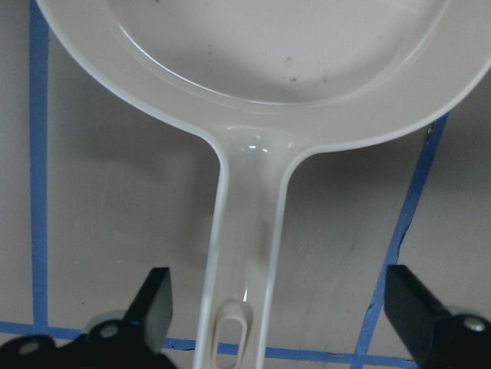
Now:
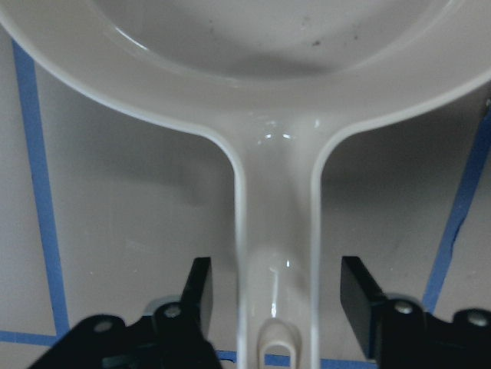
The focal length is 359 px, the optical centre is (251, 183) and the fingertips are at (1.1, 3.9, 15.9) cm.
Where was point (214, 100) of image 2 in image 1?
[211, 109]
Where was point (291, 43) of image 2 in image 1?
[273, 76]
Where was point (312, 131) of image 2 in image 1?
[285, 147]
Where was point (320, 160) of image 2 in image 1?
[288, 171]
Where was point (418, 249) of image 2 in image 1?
[371, 250]
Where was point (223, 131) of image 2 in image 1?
[217, 136]
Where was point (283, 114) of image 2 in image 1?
[264, 130]
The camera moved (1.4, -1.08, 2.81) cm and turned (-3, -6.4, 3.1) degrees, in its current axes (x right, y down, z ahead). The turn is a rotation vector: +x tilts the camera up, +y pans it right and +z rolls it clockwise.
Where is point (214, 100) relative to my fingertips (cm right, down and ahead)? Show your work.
Match in image 1: (211, 109)
Lens distortion: small
Corrected for the turn = (211, 109) rotated by (3, 6.4, -3.1) degrees = (247, 91)
Parallax in x = 247 - 214 = 33 px
Pixels from centre = 247 - 251 = -4 px
Depth = (focal length × move right - pixels from centre × move ahead) / parallax = (359 × 1.4 - (-4) × 2.81) / 33 = (502.6 - (-11.24)) / 33 = 513.84 / 33 = 15.6 cm
Right of the camera = (x - centre x) × depth / focal length = (214 - 251) × 15.6 / 359 = -1.6 cm
Down from the camera = (y - centre y) × depth / focal length = (100 - 183) × 15.6 / 359 = -3.6 cm
From the fingertips = (right, down, depth) - fingertips = (-1.6, -3.6, 15.6) - (1.1, 3.9, 15.9) = (-2.7, -7.5, -0.3) cm
If I closed now, would that point be between the fingertips? no
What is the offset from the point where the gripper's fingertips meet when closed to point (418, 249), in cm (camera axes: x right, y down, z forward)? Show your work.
Match in image 1: (371, 250)
Lens distortion: small
Corrected for the turn = (371, 250) rotated by (3, 6.4, -3.1) degrees = (419, 225)
Parallax in y = 225 - 249 = -24 px
Pixels from centre = 225 - 183 = 42 px
Depth = (focal length × move down - pixels from centre × move ahead) / parallax = (359 × (-1.08) - 42 × 2.81) / (-24) = (-387.72 - 118.02) / (-24) = -505.74 / (-24) = 21.1 cm
Right of the camera = (x - centre x) × depth / focal length = (418 - 251) × 21.1 / 359 = 9.8 cm
Down from the camera = (y - centre y) × depth / focal length = (249 - 183) × 21.1 / 359 = 3.9 cm
From the fingertips = (right, down, depth) - fingertips = (9.8, 3.9, 21.1) - (1.1, 3.9, 15.9) = (8.7, 0.0, 5.2) cm
If I closed now, would that point be between the fingertips? no
